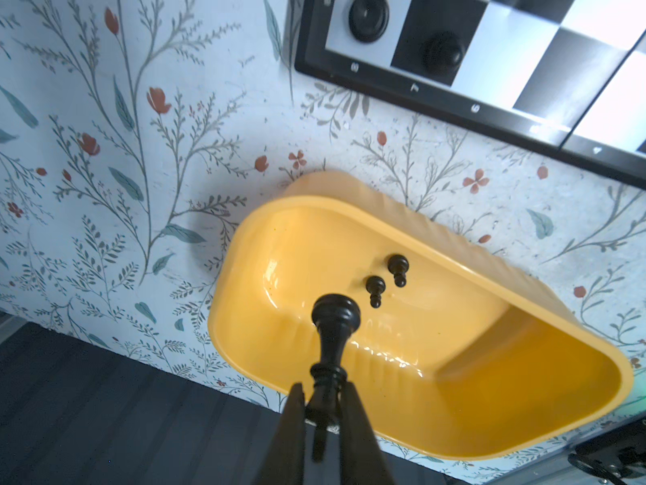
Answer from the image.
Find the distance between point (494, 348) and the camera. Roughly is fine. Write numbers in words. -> twenty-three centimetres
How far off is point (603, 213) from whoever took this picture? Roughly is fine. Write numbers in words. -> seventeen centimetres
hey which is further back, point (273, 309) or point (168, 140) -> point (273, 309)
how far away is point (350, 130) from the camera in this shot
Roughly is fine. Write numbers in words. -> seventeen centimetres
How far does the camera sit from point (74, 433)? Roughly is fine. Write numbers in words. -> thirty-four centimetres
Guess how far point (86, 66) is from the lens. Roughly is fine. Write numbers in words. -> seventeen centimetres
